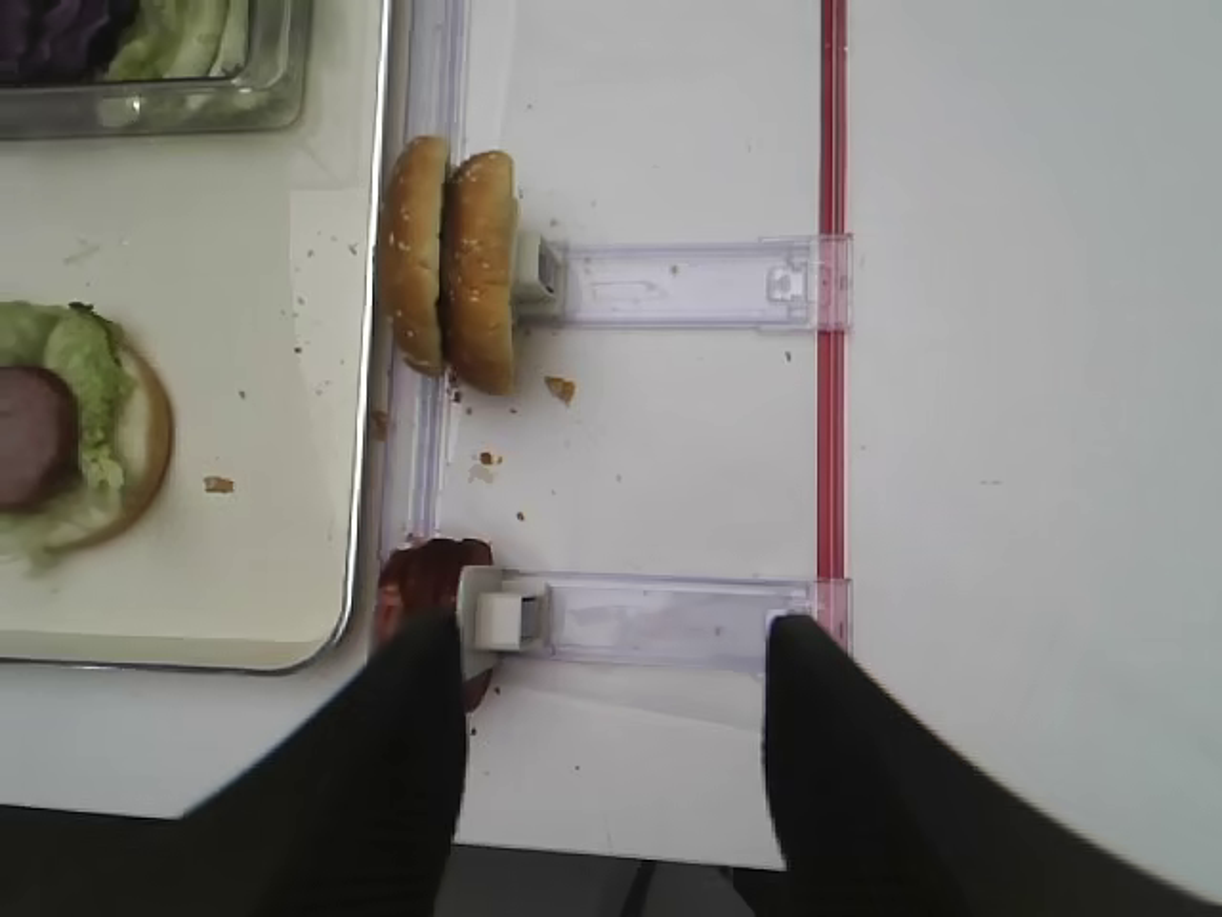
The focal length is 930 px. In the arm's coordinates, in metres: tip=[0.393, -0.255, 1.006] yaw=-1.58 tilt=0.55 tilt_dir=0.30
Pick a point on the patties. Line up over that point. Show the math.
Patties: pixel (426, 585)
Where the gripper would land: (725, 604)
Gap right in the picture ≈ -0.100 m
Gap up in the picture ≈ 0.008 m
Picture right, in the arm's axes = (cos(yaw), sin(yaw)) = (cos(-1.58), sin(-1.58)) = (-0.009, -1.000)
Picture up, in the arm's axes = (-sin(yaw), cos(yaw)) = (1.000, -0.009)
Move = gap right * picture right + gap up * picture up = -0.100 * (-0.009, -1.000) + 0.008 * (1.000, -0.009) = (0.009, 0.100) m
Goal = tip + move = (0.393, -0.255) + (0.009, 0.100) = (0.402, -0.155) m
Distance to move = sqrt(0.009^2 + 0.100^2) = 0.100 m
Already lined up (within 0.02 m)? 0.100 >= 0.02, so no
